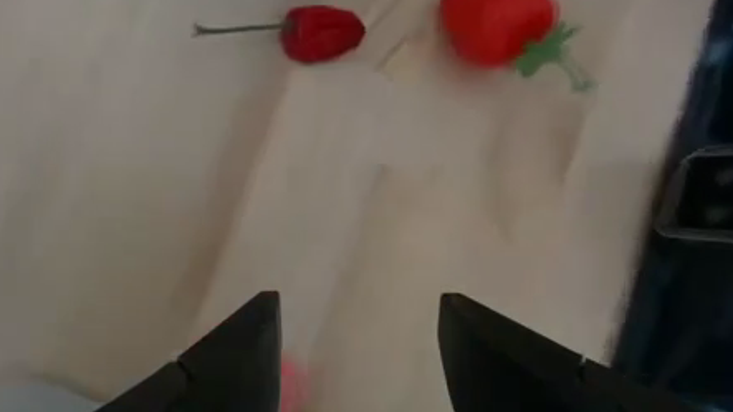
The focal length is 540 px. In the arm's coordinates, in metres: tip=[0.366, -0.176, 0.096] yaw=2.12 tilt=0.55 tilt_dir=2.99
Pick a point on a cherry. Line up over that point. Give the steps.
Cherry: at (321, 33)
Where the gripper would land: (243, 294)
Offset right in the image ≈ 0.024 m
Offset up in the image ≈ 0.097 m
Image right, in the arm's axes = (cos(yaw), sin(yaw)) = (cos(2.12), sin(2.12)) = (-0.522, 0.853)
Image up, in the arm's axes = (-sin(yaw), cos(yaw)) = (-0.853, -0.522)
Move = offset right × image right + offset up × image up = 0.024 × (-0.522, 0.853) + 0.097 × (-0.853, -0.522) = (-0.095, -0.030) m
Target = tip + move = (0.366, -0.176) + (-0.095, -0.030) = (0.271, -0.206) m
Length of the move = √((-0.095)² + (-0.030)²) = 0.100 m
Lined up before the move (within 0.02 m)? 0.100 ≥ 0.02, so no
